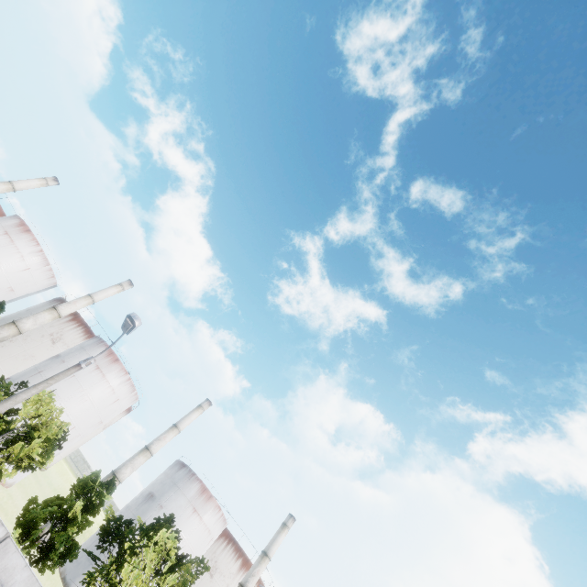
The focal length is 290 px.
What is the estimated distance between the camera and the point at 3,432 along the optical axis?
1867cm

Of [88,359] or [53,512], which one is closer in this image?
[88,359]

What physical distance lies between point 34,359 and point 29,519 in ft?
228

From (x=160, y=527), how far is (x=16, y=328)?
36.5 metres

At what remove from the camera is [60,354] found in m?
44.2

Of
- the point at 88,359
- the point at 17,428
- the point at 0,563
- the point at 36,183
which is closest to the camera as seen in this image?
the point at 88,359

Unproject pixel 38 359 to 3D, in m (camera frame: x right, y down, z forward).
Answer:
(-60.32, 15.76, 69.56)

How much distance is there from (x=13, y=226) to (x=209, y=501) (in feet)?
170

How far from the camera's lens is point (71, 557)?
18.2 m

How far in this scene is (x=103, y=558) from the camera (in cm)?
3650

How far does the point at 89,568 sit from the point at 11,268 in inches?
1666

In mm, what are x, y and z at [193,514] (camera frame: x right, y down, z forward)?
(-14308, 31425, 41812)

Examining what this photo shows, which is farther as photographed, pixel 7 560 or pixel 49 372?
pixel 49 372

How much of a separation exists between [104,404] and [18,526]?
1119 inches

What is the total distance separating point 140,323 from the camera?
9594 millimetres

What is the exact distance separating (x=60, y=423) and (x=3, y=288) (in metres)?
40.0

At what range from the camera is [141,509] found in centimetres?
4112

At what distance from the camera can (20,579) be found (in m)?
13.4

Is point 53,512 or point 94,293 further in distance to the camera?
point 94,293

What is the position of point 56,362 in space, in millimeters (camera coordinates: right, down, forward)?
(-34256, 10005, 42406)

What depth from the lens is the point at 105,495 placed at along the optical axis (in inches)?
773

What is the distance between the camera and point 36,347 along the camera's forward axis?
231 ft

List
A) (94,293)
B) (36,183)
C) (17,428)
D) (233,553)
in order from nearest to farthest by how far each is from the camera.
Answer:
(17,428), (94,293), (36,183), (233,553)
